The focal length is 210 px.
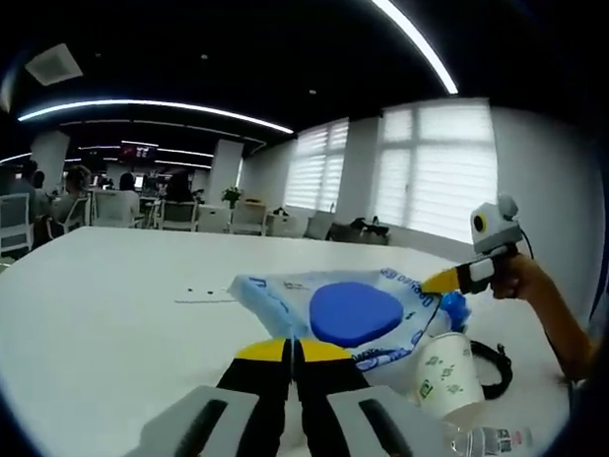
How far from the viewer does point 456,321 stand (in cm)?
25.4

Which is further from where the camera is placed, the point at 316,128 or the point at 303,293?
the point at 316,128

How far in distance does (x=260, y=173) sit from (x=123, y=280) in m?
5.313

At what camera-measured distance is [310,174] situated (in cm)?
383.7

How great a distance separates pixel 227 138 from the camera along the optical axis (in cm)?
467.4

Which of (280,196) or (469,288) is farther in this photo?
(280,196)

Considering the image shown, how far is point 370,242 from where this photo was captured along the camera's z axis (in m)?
2.256

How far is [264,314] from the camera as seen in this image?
0.138 meters

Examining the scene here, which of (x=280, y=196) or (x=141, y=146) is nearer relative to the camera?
(x=141, y=146)

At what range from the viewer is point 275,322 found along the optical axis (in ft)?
0.432

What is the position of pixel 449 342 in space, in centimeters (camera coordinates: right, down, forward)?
(13.5, 10.1, 13.5)

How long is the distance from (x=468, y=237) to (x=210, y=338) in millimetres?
2301

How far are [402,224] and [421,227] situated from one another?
10.11 inches

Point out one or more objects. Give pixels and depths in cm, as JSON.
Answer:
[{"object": "blue-printed bag", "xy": [272, 301], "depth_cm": 14.3}, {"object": "paper cup", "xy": [442, 373], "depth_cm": 10.6}]

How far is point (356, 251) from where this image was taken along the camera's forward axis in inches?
37.80

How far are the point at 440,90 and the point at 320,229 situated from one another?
258.7 centimetres

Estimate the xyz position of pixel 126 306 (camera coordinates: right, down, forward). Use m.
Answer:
(-0.241, 0.102, 0.191)

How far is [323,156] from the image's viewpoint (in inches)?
142.12
